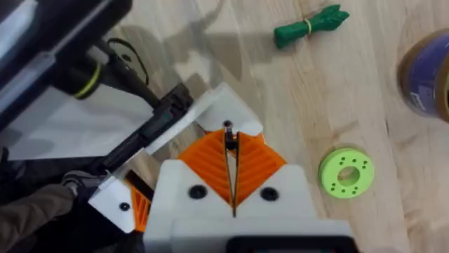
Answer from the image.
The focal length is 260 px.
breadth of the green disc	89 millimeters
